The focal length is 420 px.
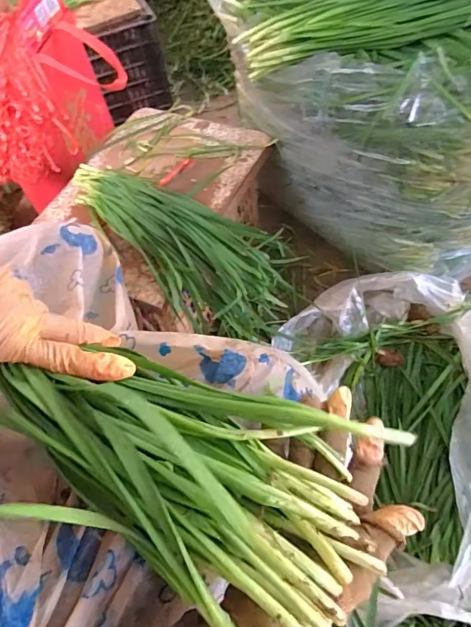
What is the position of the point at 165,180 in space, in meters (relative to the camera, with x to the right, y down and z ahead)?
(-0.127, -0.242, 0.769)

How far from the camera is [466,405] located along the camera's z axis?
2.277 feet

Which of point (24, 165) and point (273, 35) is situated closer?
point (273, 35)

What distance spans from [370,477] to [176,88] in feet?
4.346

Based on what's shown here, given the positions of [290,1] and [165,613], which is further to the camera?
[290,1]

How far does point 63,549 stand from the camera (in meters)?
0.278

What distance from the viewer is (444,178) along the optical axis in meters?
0.592

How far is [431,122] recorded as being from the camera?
1.724 ft

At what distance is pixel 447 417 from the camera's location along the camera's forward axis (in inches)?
27.87

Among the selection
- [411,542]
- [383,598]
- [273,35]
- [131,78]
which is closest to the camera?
[383,598]

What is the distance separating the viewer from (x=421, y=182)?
0.611 metres

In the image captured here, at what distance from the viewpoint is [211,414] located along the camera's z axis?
28.2cm

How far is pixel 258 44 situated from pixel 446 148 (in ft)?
0.939

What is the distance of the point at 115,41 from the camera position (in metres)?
1.065

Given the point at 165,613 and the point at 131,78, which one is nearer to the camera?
the point at 165,613

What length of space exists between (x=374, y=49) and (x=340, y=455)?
51.7 cm

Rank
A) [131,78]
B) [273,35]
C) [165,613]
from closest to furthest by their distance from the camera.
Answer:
[165,613] → [273,35] → [131,78]

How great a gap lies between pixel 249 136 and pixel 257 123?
28 mm

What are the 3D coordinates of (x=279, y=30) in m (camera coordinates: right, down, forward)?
(0.059, -0.378, 0.564)

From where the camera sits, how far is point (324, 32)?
55.4cm

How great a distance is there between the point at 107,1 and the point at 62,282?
3.193ft

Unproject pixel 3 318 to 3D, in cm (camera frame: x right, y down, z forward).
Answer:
(-15.4, 0.3, 28.1)

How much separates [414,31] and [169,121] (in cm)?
47.3
